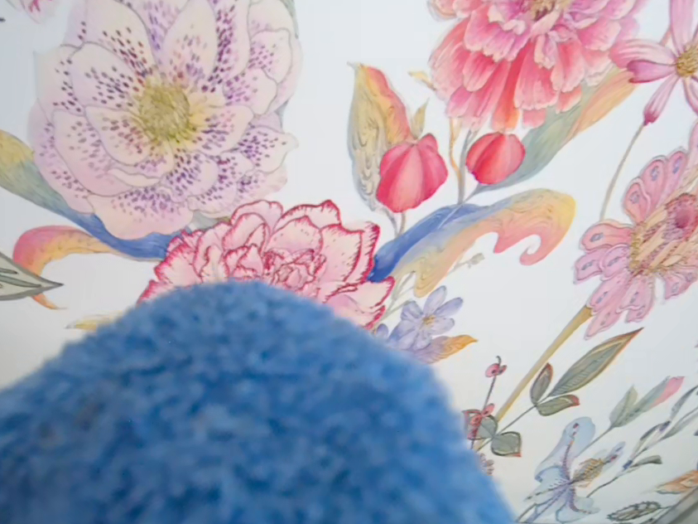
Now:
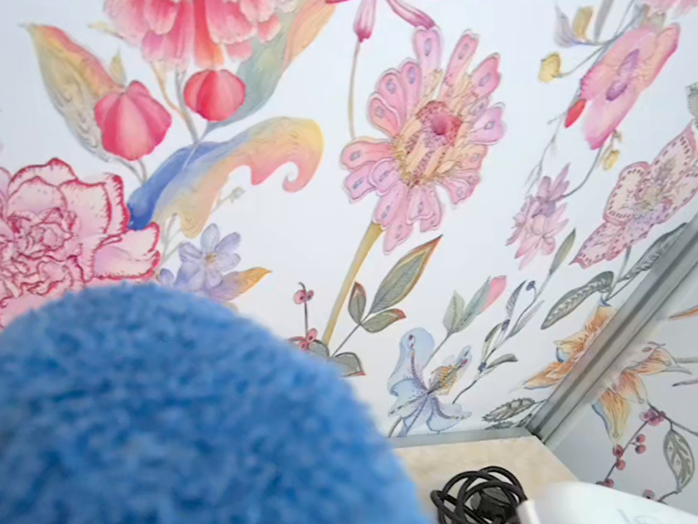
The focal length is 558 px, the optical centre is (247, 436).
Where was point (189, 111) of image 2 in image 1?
[465, 171]
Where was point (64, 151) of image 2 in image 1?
[339, 194]
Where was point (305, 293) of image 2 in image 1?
[498, 368]
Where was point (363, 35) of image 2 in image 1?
[649, 118]
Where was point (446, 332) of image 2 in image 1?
[609, 425]
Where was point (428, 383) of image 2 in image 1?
[573, 473]
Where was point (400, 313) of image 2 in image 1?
[575, 400]
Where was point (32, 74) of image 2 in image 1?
[341, 114]
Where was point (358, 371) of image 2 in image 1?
[515, 451]
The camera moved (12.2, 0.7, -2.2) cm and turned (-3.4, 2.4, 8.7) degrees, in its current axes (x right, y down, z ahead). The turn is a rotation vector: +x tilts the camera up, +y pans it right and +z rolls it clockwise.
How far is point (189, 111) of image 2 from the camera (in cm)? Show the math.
Match in image 1: (465, 171)
Lens distortion: small, but non-square pixels can throw off triangulation
Estimated depth ≈ 33.4 cm
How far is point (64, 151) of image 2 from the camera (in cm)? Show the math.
Match in image 1: (339, 194)
Lens distortion: small, but non-square pixels can throw off triangulation
Estimated depth ≈ 31.8 cm
